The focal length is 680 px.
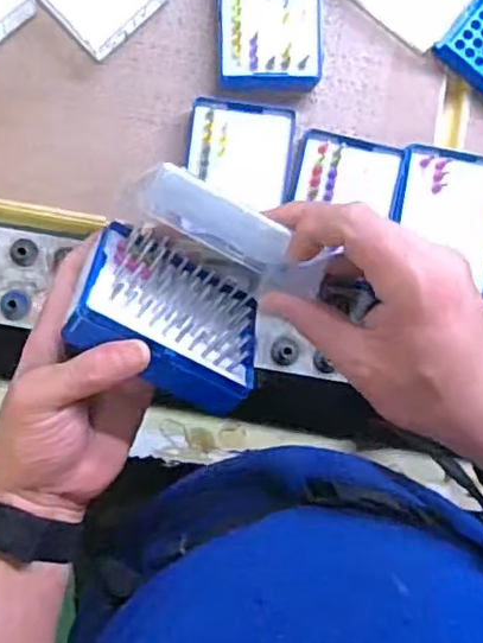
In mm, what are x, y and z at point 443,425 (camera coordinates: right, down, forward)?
(96, 49, 337)

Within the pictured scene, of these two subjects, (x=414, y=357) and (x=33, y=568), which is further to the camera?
(x=33, y=568)

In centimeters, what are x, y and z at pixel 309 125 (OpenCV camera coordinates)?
(5.4, -15.7, 54.5)

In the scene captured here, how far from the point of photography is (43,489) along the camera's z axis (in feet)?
1.23

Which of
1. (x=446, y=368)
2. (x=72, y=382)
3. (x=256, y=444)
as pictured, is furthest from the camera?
(x=256, y=444)

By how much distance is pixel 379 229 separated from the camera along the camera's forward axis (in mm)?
317

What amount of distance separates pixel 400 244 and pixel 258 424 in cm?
33.4

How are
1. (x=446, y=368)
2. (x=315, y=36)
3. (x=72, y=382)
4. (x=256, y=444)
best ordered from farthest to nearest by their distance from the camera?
(x=256, y=444), (x=315, y=36), (x=72, y=382), (x=446, y=368)

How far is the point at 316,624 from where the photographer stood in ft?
0.96

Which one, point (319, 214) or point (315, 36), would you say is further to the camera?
point (315, 36)

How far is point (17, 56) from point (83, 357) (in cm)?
29.3

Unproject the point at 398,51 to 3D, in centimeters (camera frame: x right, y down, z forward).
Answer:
(12.6, -21.8, 55.1)

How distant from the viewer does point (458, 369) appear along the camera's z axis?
32.2 cm

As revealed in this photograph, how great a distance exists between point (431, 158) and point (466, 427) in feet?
0.86

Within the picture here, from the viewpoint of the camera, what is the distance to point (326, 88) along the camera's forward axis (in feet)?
1.79

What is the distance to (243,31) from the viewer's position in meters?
0.51

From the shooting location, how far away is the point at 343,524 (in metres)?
0.37

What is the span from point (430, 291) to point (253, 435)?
1.104 ft

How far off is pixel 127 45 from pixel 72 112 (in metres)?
0.07

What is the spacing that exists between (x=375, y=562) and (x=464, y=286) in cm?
13.5

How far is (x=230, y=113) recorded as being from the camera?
1.673 ft

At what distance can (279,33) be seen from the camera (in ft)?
1.68

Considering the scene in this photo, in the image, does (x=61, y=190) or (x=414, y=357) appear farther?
(x=61, y=190)
